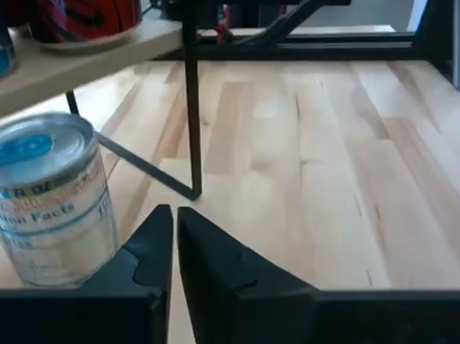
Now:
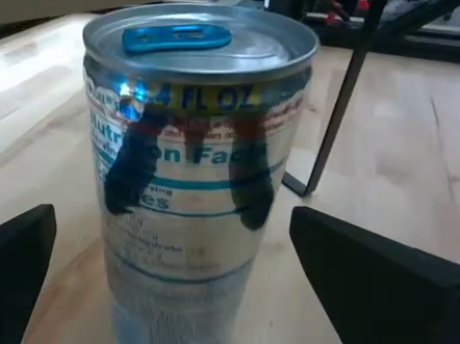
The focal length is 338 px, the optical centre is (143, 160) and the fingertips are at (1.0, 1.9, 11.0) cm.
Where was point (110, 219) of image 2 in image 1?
[9, 257]
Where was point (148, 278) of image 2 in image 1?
[41, 287]
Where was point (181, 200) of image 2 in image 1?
[35, 241]
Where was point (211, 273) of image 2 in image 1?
[77, 276]
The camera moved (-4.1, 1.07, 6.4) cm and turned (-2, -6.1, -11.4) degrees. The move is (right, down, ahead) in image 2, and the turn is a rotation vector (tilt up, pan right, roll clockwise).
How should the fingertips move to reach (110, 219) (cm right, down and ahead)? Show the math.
Match in image 1: (9, 257)
Lens distortion: small
With the camera's turn undone = (9, 257) rotated by (2, 6.1, 11.4) degrees = (35, 218)
Shift in x = 35 - 110 = -75 px
Pixels from centre = 35 - 143 = -108 px
Depth = (focal length * move right - pixels from centre * move ahead) / shift = (338 * (-4.1) - (-108) * 6.4) / (-75) = (-1385.8 - (-691.2)) / (-75) = -694.6 / (-75) = 9.3 cm
Right of the camera = (x - centre x) * depth / focal length = (110 - 143) * 9.3 / 338 = -0.9 cm
Down from the camera = (y - centre y) * depth / focal length = (219 - 160) * 9.3 / 338 = 1.6 cm
Offset = (right, down, depth) - fingertips = (-0.9, 1.6, 9.3) - (1.0, 1.9, 11.0) = (-1.9, -0.3, -1.7) cm
Is that point where the fingertips would close? yes
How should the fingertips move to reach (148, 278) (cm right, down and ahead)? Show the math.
Match in image 1: (41, 287)
Lens distortion: small
With the camera's turn undone = (41, 287) rotated by (2, 6.1, 11.4) degrees = (59, 252)
Shift in x = 59 - 148 = -89 px
Pixels from centre = 59 - 143 = -84 px
Depth = (focal length * move right - pixels from centre * move ahead) / shift = (338 * (-4.1) - (-84) * 6.4) / (-89) = (-1385.8 - (-537.6)) / (-89) = -848.2 / (-89) = 9.5 cm
Right of the camera = (x - centre x) * depth / focal length = (148 - 143) * 9.5 / 338 = 0.1 cm
Down from the camera = (y - centre y) * depth / focal length = (278 - 160) * 9.5 / 338 = 3.3 cm
Offset = (right, down, depth) - fingertips = (0.1, 3.3, 9.5) - (1.0, 1.9, 11.0) = (-0.9, 1.4, -1.5) cm
Is that point where the fingertips would close? yes
